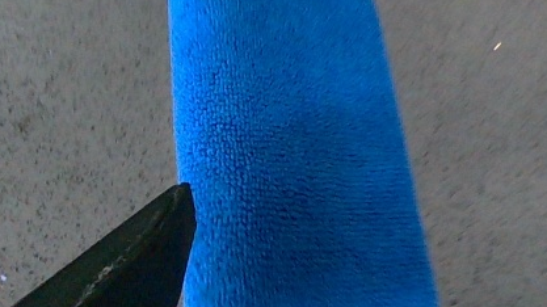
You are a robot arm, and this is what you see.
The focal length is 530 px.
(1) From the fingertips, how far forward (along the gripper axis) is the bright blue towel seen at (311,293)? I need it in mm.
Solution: 34 millimetres
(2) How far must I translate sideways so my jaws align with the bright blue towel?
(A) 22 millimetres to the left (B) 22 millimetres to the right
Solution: A
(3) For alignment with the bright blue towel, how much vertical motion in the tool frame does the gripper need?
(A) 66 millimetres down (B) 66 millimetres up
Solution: A
